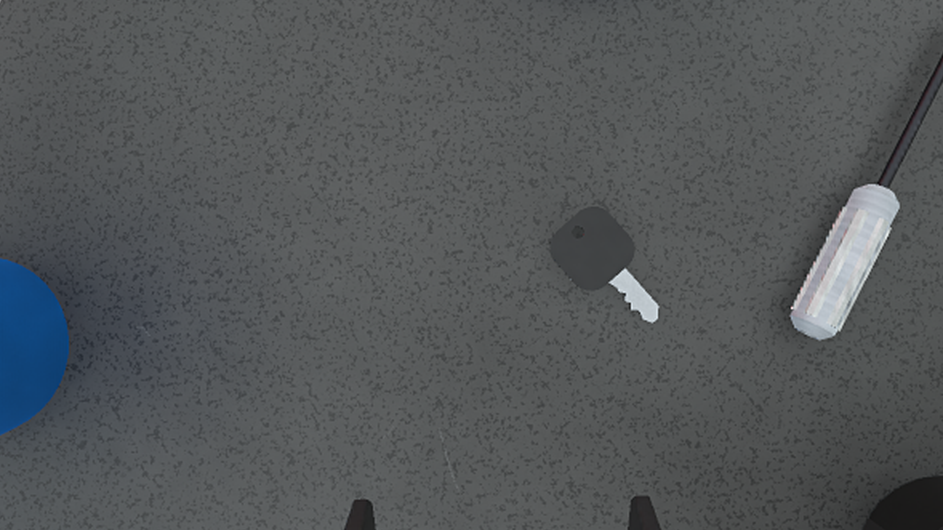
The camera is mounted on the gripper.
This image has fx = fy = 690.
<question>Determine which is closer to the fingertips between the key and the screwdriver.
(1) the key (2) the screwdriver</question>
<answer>(1)</answer>
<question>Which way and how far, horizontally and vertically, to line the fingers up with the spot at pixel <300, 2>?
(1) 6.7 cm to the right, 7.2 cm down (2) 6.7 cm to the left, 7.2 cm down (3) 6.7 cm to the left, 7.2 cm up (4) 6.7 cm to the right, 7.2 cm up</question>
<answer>(3)</answer>
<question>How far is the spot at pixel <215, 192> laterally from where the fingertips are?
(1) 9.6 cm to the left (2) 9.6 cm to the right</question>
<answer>(1)</answer>
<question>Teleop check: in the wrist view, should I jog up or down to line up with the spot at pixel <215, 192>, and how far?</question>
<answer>1.4 cm up</answer>
